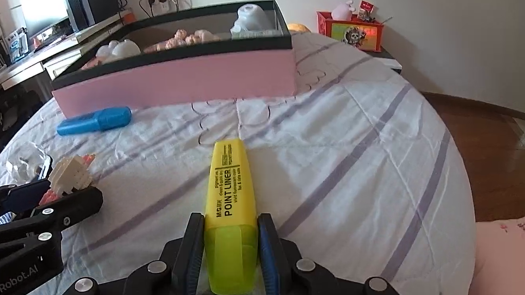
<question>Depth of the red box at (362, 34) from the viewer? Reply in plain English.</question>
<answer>The camera depth at the red box at (362, 34) is 979 millimetres.</answer>
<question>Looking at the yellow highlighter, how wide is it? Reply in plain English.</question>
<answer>For the yellow highlighter, the width is 24 millimetres.</answer>
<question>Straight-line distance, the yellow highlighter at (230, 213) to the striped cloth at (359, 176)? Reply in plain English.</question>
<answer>Taking depth into account, the yellow highlighter at (230, 213) and the striped cloth at (359, 176) are 87 millimetres apart.</answer>
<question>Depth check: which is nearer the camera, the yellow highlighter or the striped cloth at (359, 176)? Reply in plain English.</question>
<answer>Checking the yellow highlighter against the striped cloth at (359, 176), the one with less depth is the yellow highlighter.</answer>
